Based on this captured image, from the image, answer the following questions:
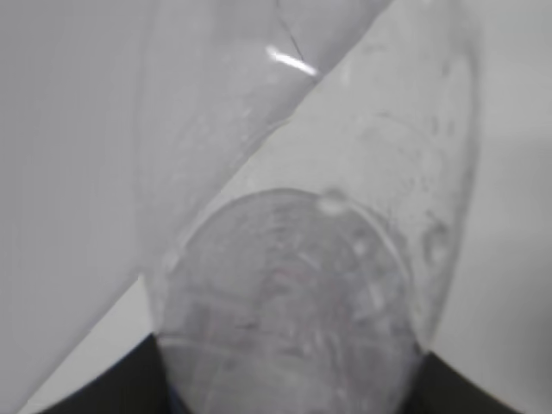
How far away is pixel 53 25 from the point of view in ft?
0.898

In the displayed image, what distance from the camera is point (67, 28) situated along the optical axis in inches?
10.99

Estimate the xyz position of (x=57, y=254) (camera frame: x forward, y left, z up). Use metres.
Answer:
(0.296, 0.154, -0.041)

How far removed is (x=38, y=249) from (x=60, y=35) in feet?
0.467

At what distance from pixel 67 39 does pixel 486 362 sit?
296 millimetres

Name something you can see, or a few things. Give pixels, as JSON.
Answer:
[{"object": "clear bottle", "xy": [302, 259]}]

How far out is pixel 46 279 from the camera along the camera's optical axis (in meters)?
0.294

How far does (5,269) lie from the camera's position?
279 mm

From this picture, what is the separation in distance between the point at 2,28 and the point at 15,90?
0.119 feet

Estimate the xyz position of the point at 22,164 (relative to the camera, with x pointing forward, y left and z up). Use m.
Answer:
(0.275, 0.165, 0.020)

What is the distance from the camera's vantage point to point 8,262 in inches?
10.98

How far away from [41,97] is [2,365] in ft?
0.568

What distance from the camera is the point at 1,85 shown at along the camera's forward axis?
0.260m

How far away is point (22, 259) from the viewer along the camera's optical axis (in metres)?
0.284

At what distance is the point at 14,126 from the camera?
26.8cm
